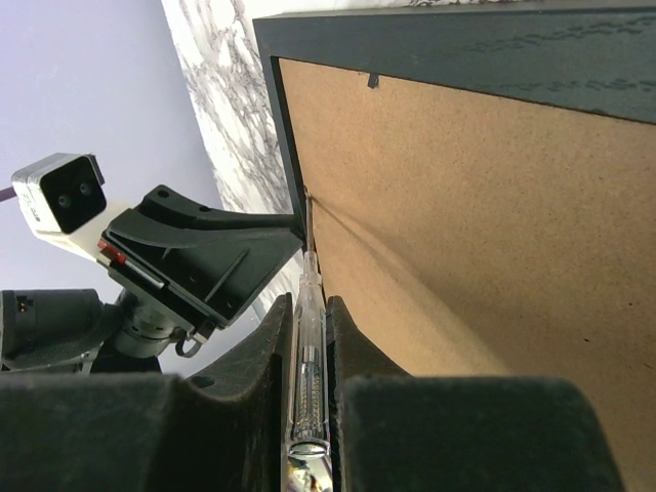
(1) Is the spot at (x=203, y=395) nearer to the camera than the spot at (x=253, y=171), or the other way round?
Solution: The spot at (x=203, y=395).
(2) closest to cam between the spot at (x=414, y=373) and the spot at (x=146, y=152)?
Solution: The spot at (x=414, y=373).
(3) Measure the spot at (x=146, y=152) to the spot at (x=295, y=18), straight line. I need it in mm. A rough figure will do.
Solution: Around 530mm.
